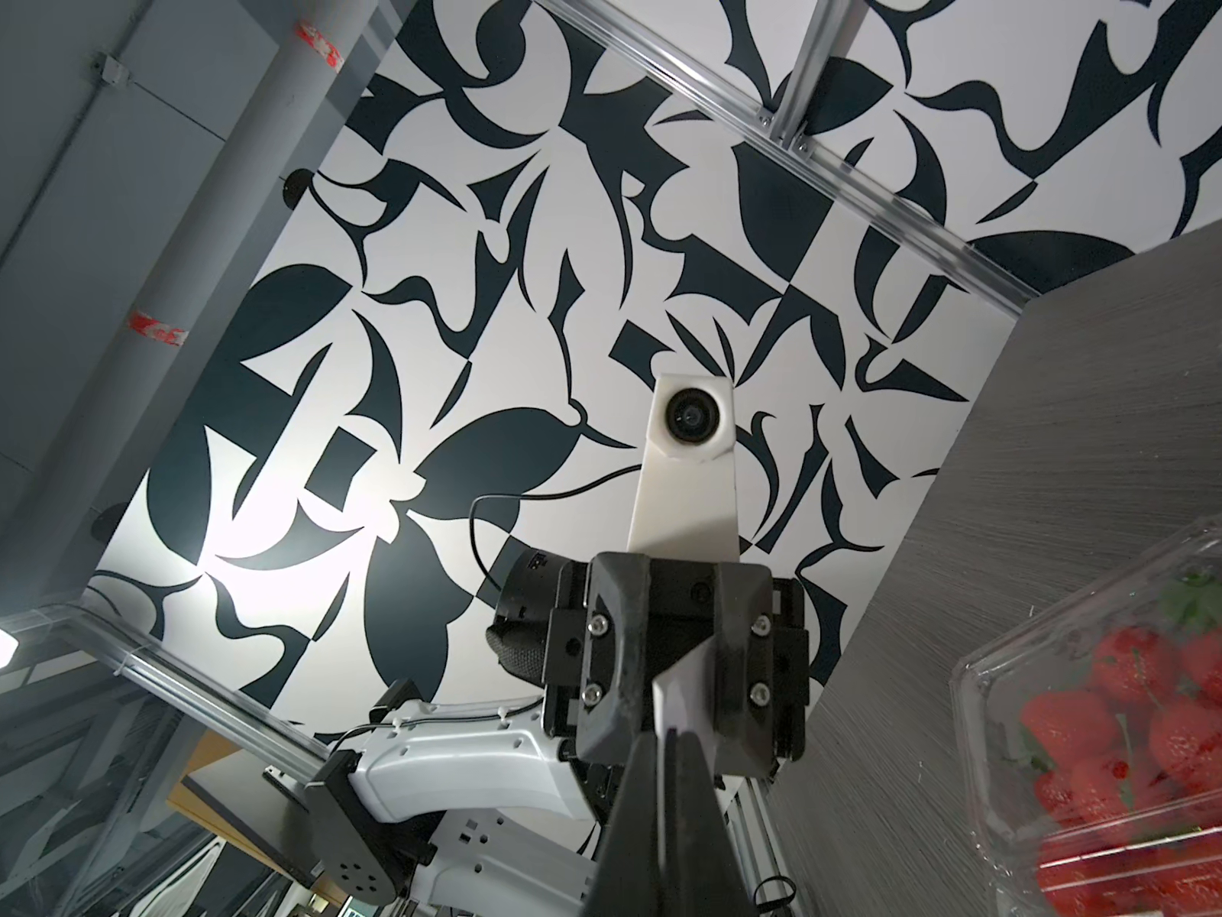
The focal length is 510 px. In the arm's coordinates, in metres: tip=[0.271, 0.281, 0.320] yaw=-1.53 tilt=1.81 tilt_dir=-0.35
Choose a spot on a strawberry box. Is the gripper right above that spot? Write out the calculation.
Strawberry box: pixel (1194, 724)
Where the gripper would land: below the image
Error right in the image: about 0.077 m
Error up in the image: about 0.144 m
Image right, in the arm's axes = (cos(yaw), sin(yaw)) = (cos(-1.53), sin(-1.53)) = (0.041, -0.999)
Image up, in the arm's axes = (-sin(yaw), cos(yaw)) = (0.999, 0.041)
Move = error right * image right + error up * image up = 0.077 * (0.041, -0.999) + 0.144 * (0.999, 0.041) = (0.147, -0.071) m
New position = tip + move = (0.271, 0.281) + (0.147, -0.071) = (0.418, 0.210) m
Length of the move = sqrt(0.147^2 + (-0.071)^2) = 0.163 m
Lined up (within 0.02 m)? 0.163 >= 0.02, so no
